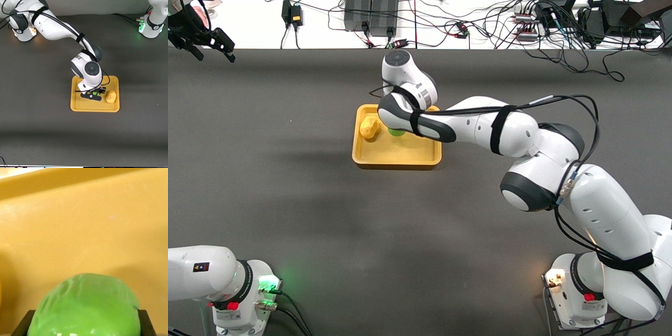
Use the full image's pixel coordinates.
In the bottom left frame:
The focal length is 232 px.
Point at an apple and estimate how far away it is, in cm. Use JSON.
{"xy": [84, 325], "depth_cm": 10.8}
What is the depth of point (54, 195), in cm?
20.0
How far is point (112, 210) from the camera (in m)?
0.199
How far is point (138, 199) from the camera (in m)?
0.197
